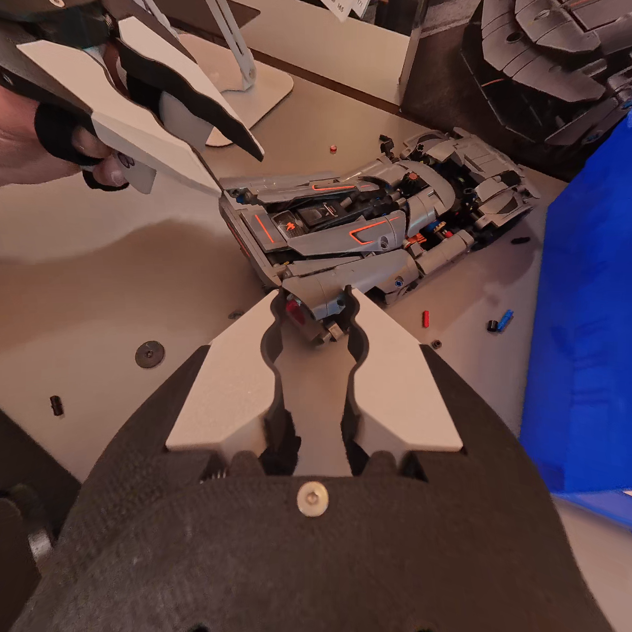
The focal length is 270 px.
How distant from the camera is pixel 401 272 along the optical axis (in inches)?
7.95

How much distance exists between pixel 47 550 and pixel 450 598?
15.2 centimetres

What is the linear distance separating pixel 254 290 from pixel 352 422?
0.201 meters

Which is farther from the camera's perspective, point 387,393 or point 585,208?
point 585,208

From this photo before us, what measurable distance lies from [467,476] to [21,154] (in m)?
0.301

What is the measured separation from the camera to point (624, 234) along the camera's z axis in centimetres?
16.9

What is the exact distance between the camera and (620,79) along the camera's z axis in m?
0.228

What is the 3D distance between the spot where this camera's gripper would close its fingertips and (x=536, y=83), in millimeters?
319

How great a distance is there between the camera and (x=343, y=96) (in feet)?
1.183

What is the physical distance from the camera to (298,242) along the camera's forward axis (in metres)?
0.160

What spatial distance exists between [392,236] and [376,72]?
0.349 m

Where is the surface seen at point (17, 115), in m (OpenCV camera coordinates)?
(-0.170, -0.115, 0.151)

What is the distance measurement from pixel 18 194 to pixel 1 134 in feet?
0.643

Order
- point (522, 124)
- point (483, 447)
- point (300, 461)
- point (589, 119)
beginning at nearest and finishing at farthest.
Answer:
1. point (483, 447)
2. point (300, 461)
3. point (589, 119)
4. point (522, 124)

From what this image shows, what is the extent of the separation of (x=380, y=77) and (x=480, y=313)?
14.37 inches

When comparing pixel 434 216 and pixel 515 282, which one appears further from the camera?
pixel 515 282

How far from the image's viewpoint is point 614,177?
0.198m

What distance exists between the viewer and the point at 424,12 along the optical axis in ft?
0.885

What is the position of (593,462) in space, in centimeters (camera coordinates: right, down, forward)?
(14.5, 7.7, 13.9)

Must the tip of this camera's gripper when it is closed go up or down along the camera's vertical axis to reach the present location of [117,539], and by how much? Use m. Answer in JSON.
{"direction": "down", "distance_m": 0.055}

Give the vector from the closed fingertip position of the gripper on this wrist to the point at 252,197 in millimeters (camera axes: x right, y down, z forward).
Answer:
(-42, -62, 19)

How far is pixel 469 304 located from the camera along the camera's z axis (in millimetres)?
249

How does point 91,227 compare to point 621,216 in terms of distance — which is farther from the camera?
point 91,227

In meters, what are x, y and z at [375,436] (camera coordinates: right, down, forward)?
(0.016, 0.031, 0.069)

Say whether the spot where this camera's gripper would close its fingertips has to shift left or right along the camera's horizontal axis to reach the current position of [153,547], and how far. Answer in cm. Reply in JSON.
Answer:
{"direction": "left", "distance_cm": 2.7}

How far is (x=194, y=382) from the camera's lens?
0.078 meters

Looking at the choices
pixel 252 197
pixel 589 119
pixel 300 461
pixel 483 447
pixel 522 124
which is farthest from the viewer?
pixel 522 124
